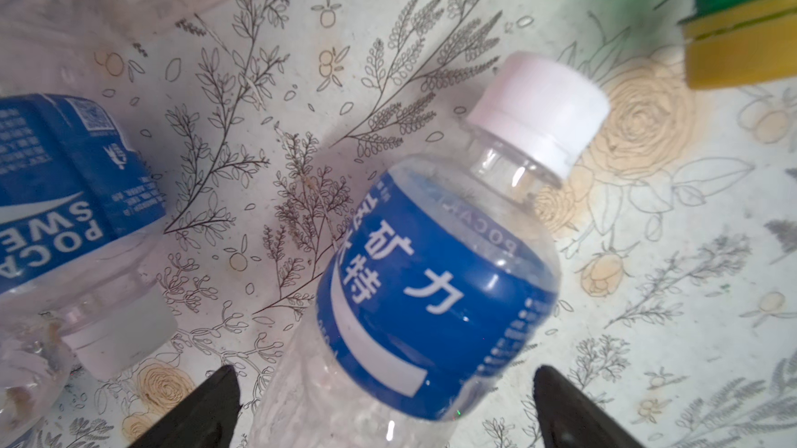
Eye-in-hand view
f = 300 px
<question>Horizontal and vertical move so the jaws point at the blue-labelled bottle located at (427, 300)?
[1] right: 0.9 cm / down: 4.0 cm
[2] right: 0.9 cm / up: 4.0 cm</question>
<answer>[2] right: 0.9 cm / up: 4.0 cm</answer>
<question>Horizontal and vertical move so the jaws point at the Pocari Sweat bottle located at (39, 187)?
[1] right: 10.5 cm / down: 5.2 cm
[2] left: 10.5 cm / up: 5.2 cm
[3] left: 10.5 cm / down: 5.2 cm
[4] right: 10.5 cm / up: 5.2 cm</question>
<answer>[2] left: 10.5 cm / up: 5.2 cm</answer>
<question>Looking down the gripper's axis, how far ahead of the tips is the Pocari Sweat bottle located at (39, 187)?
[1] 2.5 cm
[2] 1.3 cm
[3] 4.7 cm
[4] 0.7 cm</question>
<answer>[1] 2.5 cm</answer>
